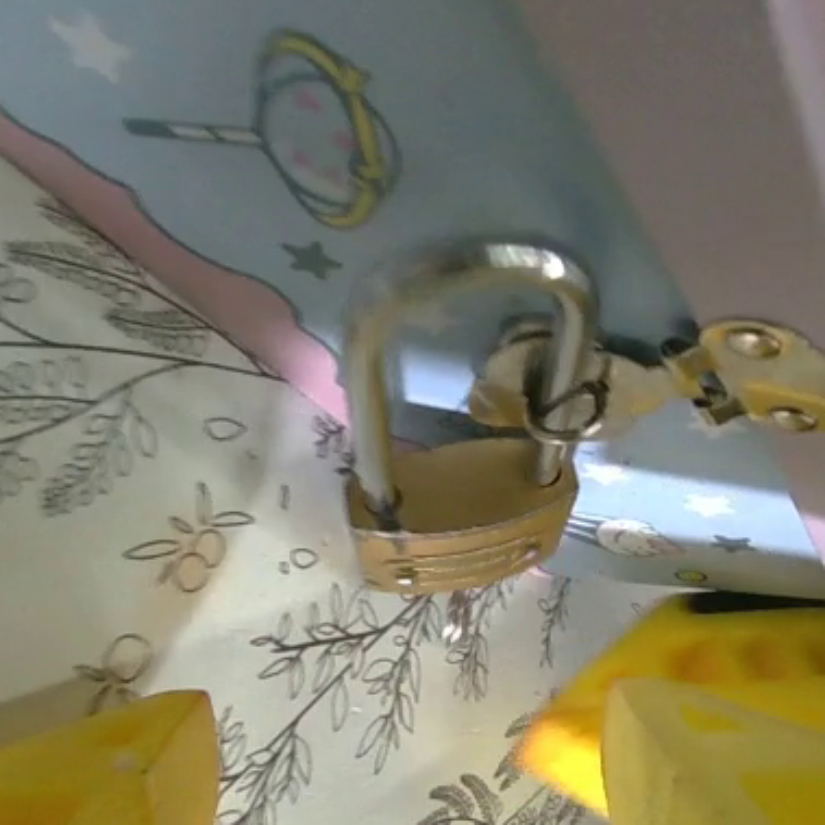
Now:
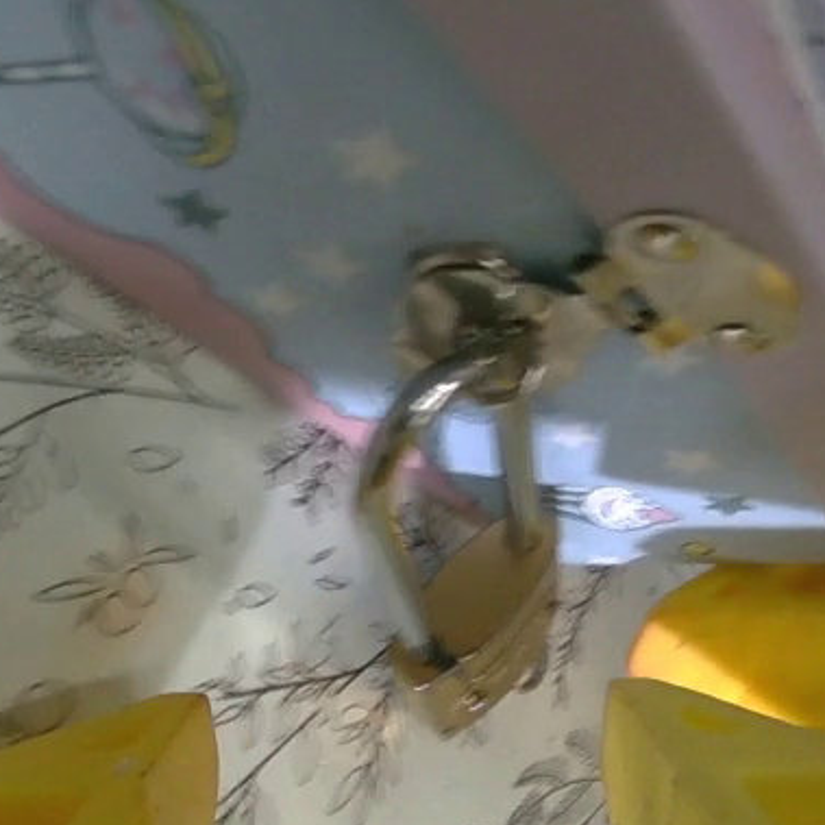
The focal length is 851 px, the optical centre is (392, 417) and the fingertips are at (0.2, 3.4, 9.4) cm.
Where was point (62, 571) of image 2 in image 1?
[145, 532]
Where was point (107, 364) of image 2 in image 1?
[190, 337]
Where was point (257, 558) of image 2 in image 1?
[307, 523]
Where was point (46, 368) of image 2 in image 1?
[138, 340]
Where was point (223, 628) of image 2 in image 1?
[276, 586]
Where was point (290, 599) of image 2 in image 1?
[332, 562]
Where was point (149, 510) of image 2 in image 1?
[218, 477]
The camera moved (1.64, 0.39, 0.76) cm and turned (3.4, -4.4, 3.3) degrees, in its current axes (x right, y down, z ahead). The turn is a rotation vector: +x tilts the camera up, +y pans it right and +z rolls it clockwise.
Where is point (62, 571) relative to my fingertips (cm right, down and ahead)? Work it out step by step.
In image 1: (145, 532)
Lens distortion: small
Corrected for the turn = (145, 532) rotated by (-3.4, 4.4, -3.3) degrees = (221, 593)
Parallax in x = 221 - 62 = 159 px
Pixels from centre = 221 - 392 = -171 px
Depth = (focal length * move right - pixels from centre * move ahead) / parallax = (851 * 1.64 - (-171) * 0.76) / 159 = (1395.64 - (-129.96)) / 159 = 1525.6 / 159 = 9.6 cm
Right of the camera = (x - centre x) * depth / focal length = (62 - 392) * 9.6 / 851 = -3.7 cm
Down from the camera = (y - centre y) * depth / focal length = (571 - 417) * 9.6 / 851 = 1.7 cm
Offset = (right, down, depth) - fingertips = (-3.7, 1.7, 9.6) - (0.2, 3.4, 9.4) = (-3.9, -1.7, 0.2) cm
Is that point where the fingertips would close? maybe
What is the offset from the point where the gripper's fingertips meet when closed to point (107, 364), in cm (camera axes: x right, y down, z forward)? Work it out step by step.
In image 1: (190, 337)
Lens distortion: small
Corrected for the turn = (190, 337) rotated by (-3.4, 4.4, -3.3) degrees = (256, 398)
Parallax in x = 256 - 107 = 149 px
Pixels from centre = 256 - 392 = -136 px
Depth = (focal length * move right - pixels from centre * move ahead) / parallax = (851 * 1.64 - (-136) * 0.76) / 149 = (1395.64 - (-103.36)) / 149 = 1499 / 149 = 10.1 cm
Right of the camera = (x - centre x) * depth / focal length = (107 - 392) * 10.1 / 851 = -3.4 cm
Down from the camera = (y - centre y) * depth / focal length = (364 - 417) * 10.1 / 851 = -0.6 cm
Offset = (right, down, depth) - fingertips = (-3.4, -0.6, 10.1) - (0.2, 3.4, 9.4) = (-3.6, -4.0, 0.7) cm
Is that point where the fingertips would close? no
